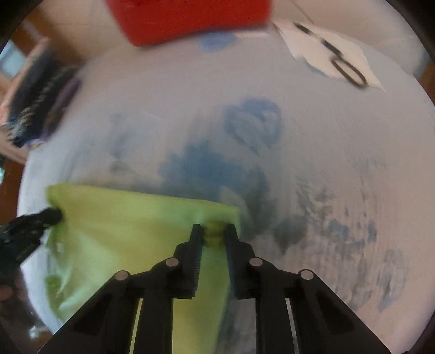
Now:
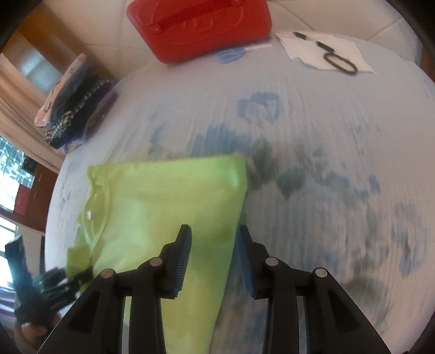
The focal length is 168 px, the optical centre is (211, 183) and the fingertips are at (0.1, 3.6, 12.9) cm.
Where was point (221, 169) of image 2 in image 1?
[207, 218]
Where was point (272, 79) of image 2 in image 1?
[270, 81]
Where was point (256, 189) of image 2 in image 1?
[249, 240]
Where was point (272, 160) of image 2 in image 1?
[268, 204]
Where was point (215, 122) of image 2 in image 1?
[195, 137]
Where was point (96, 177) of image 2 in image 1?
[56, 199]
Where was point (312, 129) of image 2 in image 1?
[317, 161]
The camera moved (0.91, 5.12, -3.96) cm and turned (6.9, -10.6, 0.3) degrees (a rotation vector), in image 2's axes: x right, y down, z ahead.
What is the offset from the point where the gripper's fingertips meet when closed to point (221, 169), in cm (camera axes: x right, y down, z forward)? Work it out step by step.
Same point in image 1: (207, 218)
Lens distortion: small
Without the rotation = (207, 218) rotated by (-6.9, 10.6, -0.3) degrees = (239, 240)
Parallax in y = 240 - 169 = 71 px
Pixels from centre = 240 - 183 = 57 px
Depth = (focal length × move down - pixels from centre × move ahead) / parallax = (168 × 5.12 - 57 × (-3.96)) / 71 = (860.16 - (-225.72)) / 71 = 1085.88 / 71 = 15.3 cm
Right of the camera = (x - centre x) × depth / focal length = (221 - 211) × 15.3 / 168 = 0.9 cm
Down from the camera = (y - centre y) × depth / focal length = (169 - 183) × 15.3 / 168 = -1.3 cm
From the fingertips = (right, down, depth) - fingertips = (0.9, -1.3, 15.3) - (0.1, 3.6, 12.9) = (0.8, -4.9, 2.4) cm
Is that point where the fingertips would close? no
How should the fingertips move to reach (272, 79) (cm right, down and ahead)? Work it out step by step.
Same point in image 1: (270, 81)
Lens distortion: too large to triangulate
Estimated depth ≈ 19.5 cm
Right of the camera ≈ 8.6 cm
Down from the camera ≈ -14.8 cm
From the fingertips = (right, down, depth) - fingertips = (8.6, -14.8, 19.5) - (0.1, 3.6, 12.9) = (8.5, -18.4, 6.6) cm
Is that point where the fingertips would close? no
